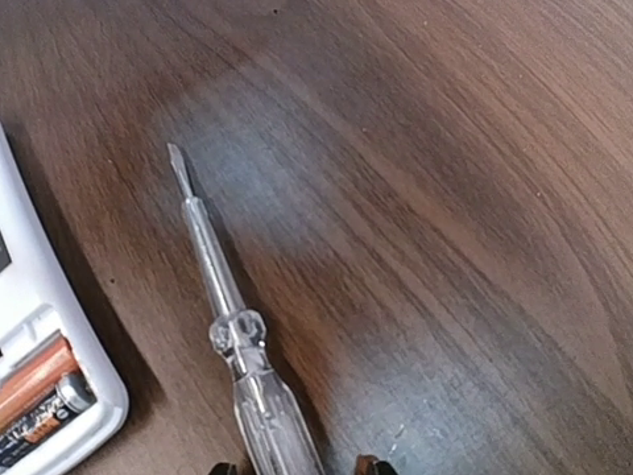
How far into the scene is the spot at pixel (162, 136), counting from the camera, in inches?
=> Approximately 5.3 in
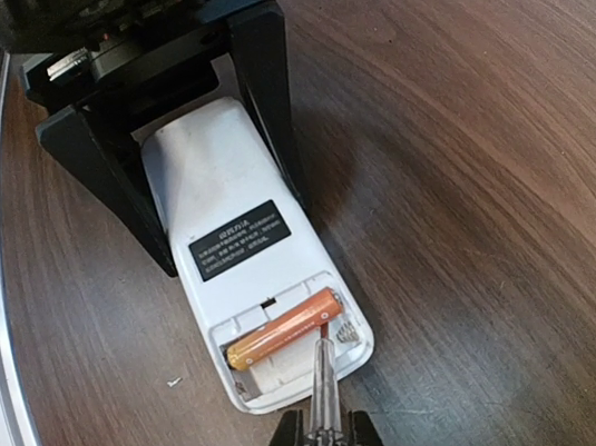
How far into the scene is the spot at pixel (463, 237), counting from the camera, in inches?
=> Approximately 5.6 in
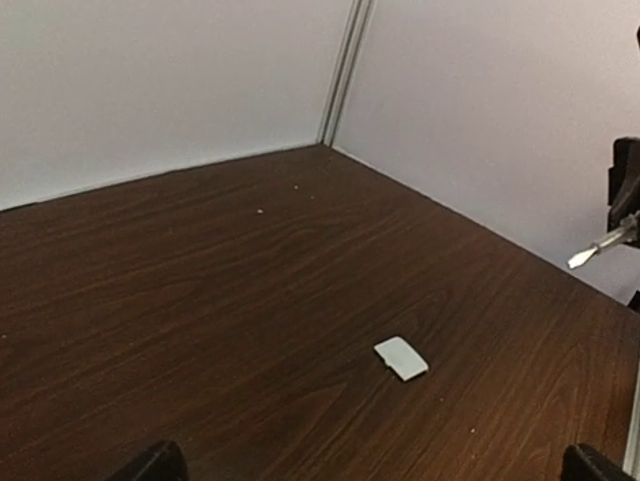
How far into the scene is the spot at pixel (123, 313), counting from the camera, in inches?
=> Approximately 15.9 in
